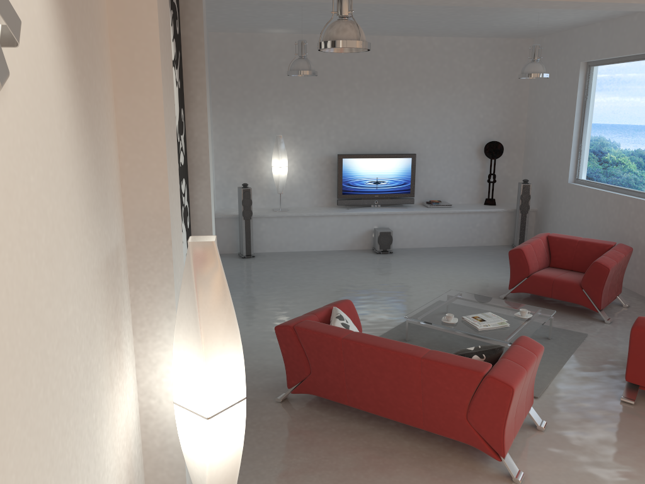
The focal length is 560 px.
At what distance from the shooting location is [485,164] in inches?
395

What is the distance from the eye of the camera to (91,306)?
1914 millimetres

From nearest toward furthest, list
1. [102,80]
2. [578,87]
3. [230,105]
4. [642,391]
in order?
[102,80]
[642,391]
[578,87]
[230,105]

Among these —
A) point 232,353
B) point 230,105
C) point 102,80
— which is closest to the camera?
point 102,80

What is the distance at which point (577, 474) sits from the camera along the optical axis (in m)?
3.62

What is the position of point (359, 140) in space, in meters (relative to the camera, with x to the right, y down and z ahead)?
(0.65, -1.75, 9.63)

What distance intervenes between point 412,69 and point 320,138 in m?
1.96

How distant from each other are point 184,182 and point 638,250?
228 inches

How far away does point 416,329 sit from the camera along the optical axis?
19.6 ft

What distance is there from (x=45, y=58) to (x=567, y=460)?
12.6 feet

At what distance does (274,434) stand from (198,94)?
2.99 meters

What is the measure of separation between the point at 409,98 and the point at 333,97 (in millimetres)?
1311

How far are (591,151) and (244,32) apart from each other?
566cm

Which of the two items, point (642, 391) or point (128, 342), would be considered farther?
point (642, 391)

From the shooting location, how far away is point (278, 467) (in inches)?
145

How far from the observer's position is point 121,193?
2421 millimetres

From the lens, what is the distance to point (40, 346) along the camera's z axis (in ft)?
4.75

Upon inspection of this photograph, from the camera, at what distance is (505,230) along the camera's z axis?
973 cm

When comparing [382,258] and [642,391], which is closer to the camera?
[642,391]

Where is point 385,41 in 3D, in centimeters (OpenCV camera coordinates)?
(106, -334, 932)

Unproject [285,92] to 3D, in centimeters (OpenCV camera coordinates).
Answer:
(-61, -249, 929)

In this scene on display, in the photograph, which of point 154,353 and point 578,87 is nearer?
point 154,353

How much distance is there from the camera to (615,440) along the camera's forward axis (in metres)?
4.00
